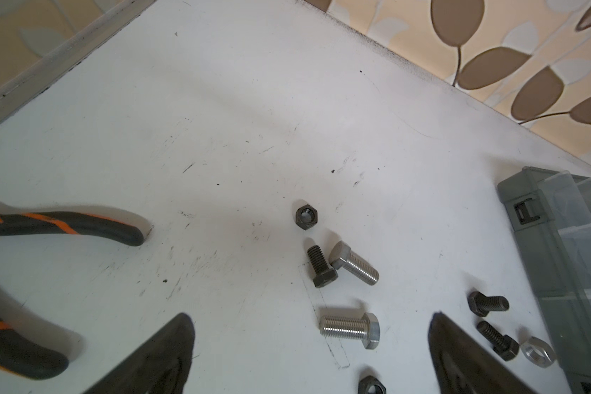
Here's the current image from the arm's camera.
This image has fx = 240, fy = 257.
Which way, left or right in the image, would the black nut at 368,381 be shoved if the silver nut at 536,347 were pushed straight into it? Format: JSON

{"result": "left"}

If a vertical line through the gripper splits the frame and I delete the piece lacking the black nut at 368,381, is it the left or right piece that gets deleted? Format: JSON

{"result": "left"}

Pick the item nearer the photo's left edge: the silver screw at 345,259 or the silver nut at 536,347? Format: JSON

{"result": "the silver screw"}

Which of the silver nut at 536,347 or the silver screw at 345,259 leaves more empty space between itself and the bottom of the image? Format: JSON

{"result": "the silver screw"}

